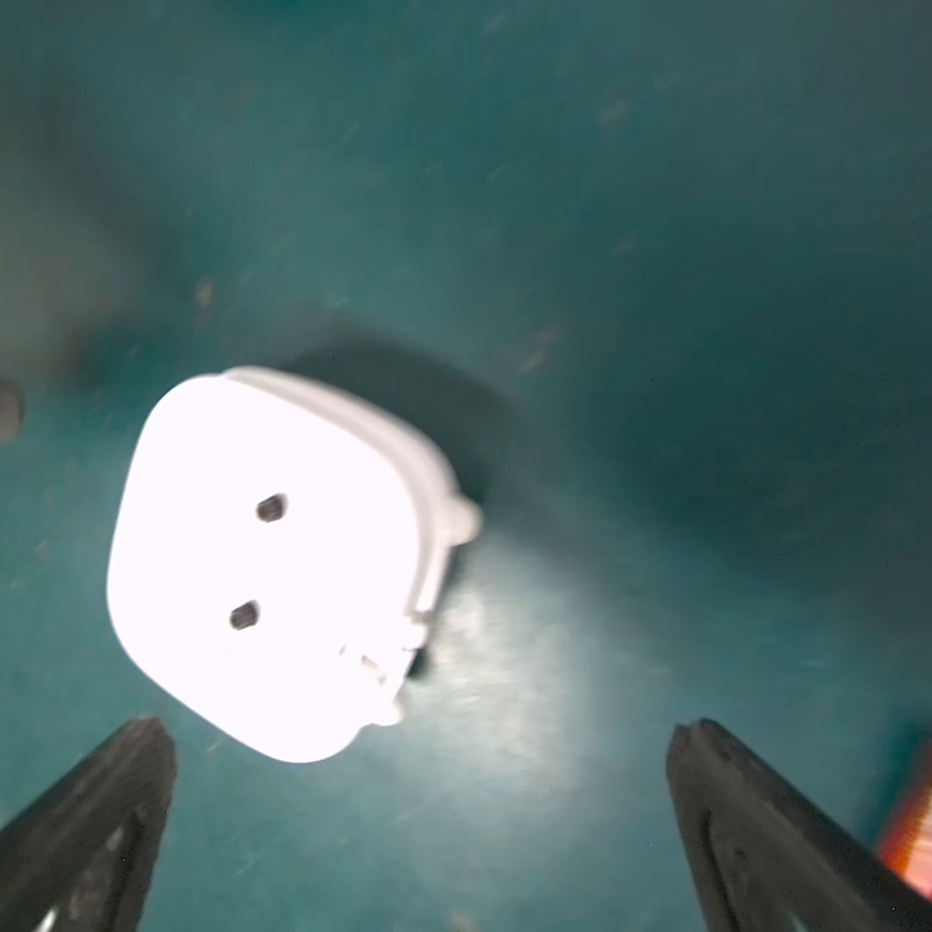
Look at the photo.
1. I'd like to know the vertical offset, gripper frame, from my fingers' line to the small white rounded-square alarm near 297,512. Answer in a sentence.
The TCP, moving up or down in the tool frame to center on the small white rounded-square alarm near 297,512, needs to go 1.1 cm up.
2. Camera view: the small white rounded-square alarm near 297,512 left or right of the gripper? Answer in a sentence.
In the photo, the small white rounded-square alarm near 297,512 is found to the left of the gripper.
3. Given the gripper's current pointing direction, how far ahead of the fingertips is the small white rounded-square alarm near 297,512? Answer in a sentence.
To be level with the small white rounded-square alarm near 297,512, the gripper must still advance 6.0 cm.
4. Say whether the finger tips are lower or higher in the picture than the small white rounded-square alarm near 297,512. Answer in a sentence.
In the picture, the finger tips appear lower than the small white rounded-square alarm near 297,512.
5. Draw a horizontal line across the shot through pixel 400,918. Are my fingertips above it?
Yes.
